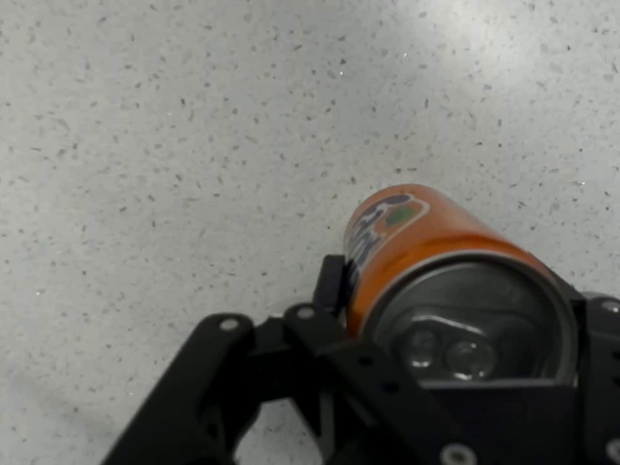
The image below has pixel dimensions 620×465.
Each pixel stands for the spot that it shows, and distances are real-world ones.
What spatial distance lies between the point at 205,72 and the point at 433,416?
17.0 cm

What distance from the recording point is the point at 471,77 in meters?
0.194

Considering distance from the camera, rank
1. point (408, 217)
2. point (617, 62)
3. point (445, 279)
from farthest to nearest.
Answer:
point (617, 62) > point (408, 217) > point (445, 279)

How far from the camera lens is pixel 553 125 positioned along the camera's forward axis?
0.645 feet

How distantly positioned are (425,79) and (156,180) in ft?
0.407

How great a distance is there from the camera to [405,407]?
0.259ft

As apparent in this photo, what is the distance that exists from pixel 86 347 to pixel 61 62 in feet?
0.420

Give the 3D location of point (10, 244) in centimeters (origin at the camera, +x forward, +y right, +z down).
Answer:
(22.2, -13.4, 0.5)

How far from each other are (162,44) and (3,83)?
69 millimetres

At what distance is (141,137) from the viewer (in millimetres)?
208

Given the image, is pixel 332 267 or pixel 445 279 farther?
pixel 332 267

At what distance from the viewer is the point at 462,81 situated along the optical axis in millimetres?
195

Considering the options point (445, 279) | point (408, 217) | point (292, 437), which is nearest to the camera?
point (445, 279)

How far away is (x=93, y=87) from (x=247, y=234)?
8.9 centimetres

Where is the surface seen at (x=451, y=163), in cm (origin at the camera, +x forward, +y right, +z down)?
(20.3, 6.2, -3.0)

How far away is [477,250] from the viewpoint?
121mm

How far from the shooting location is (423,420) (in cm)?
7.5

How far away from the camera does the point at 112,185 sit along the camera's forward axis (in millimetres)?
213

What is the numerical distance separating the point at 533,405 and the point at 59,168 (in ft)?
0.674

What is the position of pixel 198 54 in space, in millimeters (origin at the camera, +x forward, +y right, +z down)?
(198, -46, -74)

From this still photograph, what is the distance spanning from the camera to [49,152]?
0.693 ft

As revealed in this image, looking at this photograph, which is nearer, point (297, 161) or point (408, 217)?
point (408, 217)

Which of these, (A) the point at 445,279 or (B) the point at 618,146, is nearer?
(A) the point at 445,279
